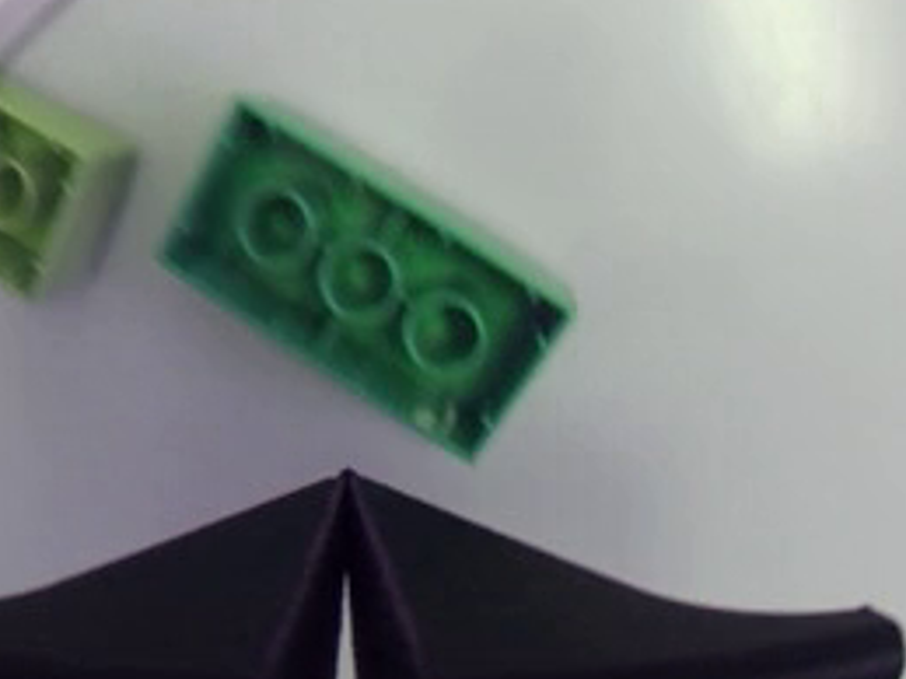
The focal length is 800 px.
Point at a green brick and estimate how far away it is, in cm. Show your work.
Location: (313, 243)
Endpoints: (203, 172), (527, 381)
Size in pixels = √((527 − 203)² + (381 − 172)²) = 386 px
Physical size ≈ 6.3 cm
Distance = focal length × physical size / size in pixels = 800 × 6.3 / 386 = 13.1 cm
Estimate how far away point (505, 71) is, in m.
0.136
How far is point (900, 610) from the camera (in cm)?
14.1
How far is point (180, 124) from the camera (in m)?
0.149
